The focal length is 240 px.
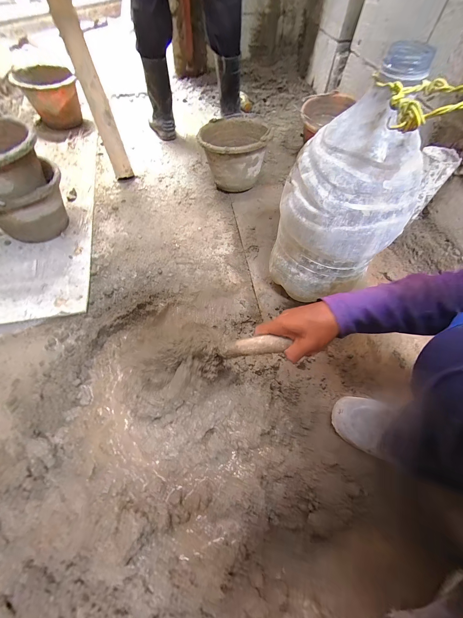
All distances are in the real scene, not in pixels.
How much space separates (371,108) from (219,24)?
989 millimetres

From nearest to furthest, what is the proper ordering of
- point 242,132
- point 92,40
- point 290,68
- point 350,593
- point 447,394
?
point 447,394 → point 350,593 → point 242,132 → point 290,68 → point 92,40

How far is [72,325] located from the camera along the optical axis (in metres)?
0.588

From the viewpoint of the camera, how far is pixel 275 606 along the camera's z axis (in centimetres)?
36.9

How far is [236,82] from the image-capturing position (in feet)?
3.239

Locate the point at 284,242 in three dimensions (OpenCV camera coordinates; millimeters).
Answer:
(115, -145, 515)

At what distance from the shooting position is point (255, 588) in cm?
37.3

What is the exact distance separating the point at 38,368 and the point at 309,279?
0.634 meters

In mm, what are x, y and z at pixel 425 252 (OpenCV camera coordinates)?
(587, -172, 717)

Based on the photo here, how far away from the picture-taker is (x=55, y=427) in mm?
441

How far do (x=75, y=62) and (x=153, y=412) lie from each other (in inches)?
38.54

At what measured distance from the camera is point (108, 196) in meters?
0.832

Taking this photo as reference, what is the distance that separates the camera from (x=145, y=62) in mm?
841

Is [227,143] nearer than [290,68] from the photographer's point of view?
Yes

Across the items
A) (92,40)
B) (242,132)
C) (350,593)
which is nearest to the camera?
(350,593)

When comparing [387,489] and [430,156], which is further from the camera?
[430,156]

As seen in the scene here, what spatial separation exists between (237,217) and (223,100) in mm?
641

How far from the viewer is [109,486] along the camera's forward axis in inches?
14.86

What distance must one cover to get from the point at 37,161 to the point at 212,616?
3.281 feet

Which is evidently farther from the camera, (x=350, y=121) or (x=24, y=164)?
(x=24, y=164)

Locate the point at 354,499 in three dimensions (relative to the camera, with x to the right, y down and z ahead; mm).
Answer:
(224, 348, 434)

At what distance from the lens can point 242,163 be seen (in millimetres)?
746

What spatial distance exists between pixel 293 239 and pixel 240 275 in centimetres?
24.2
